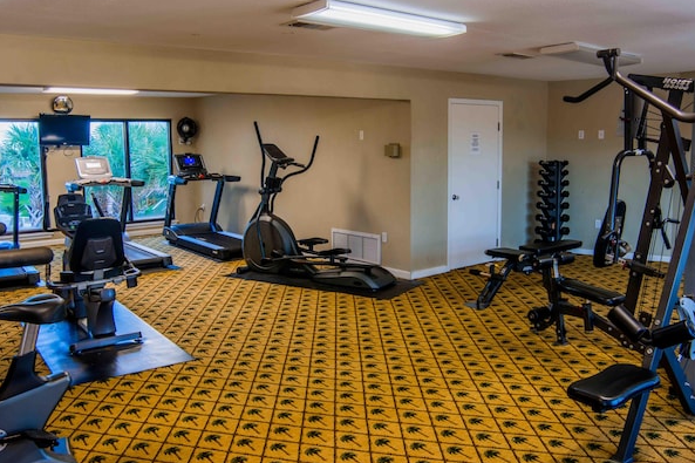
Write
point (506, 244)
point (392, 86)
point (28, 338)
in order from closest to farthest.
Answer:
point (28, 338), point (392, 86), point (506, 244)

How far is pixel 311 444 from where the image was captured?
3.30 m

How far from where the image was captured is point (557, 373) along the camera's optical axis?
425cm

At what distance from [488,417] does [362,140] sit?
4.41 meters

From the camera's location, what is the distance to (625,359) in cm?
451

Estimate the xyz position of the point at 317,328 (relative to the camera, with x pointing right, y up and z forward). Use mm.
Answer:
(-255, -813, 5324)

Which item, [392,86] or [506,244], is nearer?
[392,86]

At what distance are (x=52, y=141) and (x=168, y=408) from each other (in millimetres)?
6878

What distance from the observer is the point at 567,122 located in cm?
840

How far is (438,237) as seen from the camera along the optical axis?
7.33 meters

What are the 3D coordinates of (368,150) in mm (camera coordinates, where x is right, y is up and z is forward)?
(245, 936, 7356)

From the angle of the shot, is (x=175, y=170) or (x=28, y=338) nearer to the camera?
(x=28, y=338)

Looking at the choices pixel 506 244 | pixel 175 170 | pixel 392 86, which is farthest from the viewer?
pixel 175 170

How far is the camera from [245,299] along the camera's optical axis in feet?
20.9

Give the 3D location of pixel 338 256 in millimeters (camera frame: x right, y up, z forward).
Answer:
(-109, -286, 7402)

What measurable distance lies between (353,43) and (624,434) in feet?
11.2

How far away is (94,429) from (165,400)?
480 millimetres

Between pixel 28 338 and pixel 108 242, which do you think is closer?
pixel 28 338

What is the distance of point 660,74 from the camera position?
25.1 ft

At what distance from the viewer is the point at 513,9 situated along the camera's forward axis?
3.77 m

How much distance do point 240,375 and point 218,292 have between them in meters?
2.52

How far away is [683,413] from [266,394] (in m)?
2.44

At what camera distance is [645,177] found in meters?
7.79
